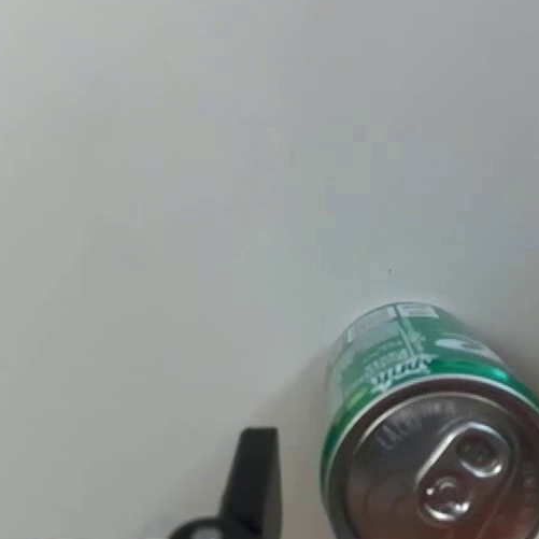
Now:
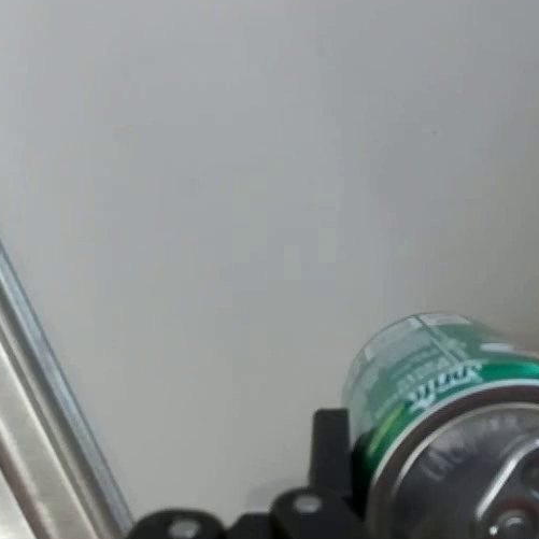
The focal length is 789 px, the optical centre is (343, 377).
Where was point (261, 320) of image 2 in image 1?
[149, 399]
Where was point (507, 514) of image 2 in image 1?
moved
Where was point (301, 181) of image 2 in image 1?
[224, 272]
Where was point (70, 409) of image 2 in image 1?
out of view
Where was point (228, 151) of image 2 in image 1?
[156, 222]
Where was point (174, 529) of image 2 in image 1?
on the gripper
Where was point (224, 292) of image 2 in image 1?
[117, 360]
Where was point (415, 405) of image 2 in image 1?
moved
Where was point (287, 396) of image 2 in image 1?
[156, 482]
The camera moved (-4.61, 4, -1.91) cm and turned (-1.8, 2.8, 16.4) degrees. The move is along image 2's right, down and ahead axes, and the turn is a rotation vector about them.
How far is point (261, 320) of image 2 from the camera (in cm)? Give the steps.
In image 1: (149, 399)
Lens distortion: small
With the camera's turn undone = (149, 399) rotated by (1.8, -2.8, -16.4) degrees = (119, 435)
Shift in x = 119 − 261 = -142 px
Pixels from centre = 119 − 343 = -224 px
Depth = (focal length × move right − pixels from centre × move ahead) / shift = (789 × (-4.61) − (-224) × (-1.91)) / (-142) = (-3637.29 − 427.84) / (-142) = -4065.13 / (-142) = 28.6 cm
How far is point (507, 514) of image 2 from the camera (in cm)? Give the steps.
In image 1: it moved, so can't triangulate
Depth by eye ≈ 15.0 cm
